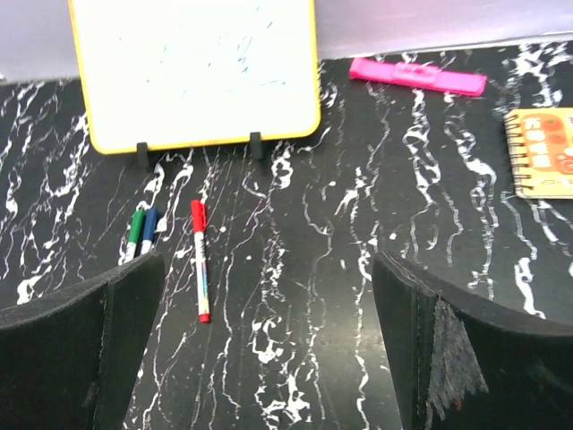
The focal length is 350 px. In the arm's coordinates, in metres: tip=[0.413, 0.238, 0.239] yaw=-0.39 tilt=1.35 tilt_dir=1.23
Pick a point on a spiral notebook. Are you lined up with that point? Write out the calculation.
Spiral notebook: at (540, 133)
Going straight down, the gripper lands at: (328, 332)
Error right in the image ≈ 0.237 m
Error up in the image ≈ 0.185 m
Image right, in the arm's axes = (cos(yaw), sin(yaw)) = (cos(-0.39), sin(-0.39)) = (0.925, -0.380)
Image up, in the arm's axes = (-sin(yaw), cos(yaw)) = (0.380, 0.925)
Move = error right × image right + error up × image up = 0.237 × (0.925, -0.380) + 0.185 × (0.380, 0.925) = (0.290, 0.081) m
New position = tip + move = (0.413, 0.238) + (0.290, 0.081) = (0.703, 0.319) m
Distance to move = √(0.290² + 0.081²) = 0.301 m
Lined up (within 0.02 m)? 0.301 ≥ 0.02, so no
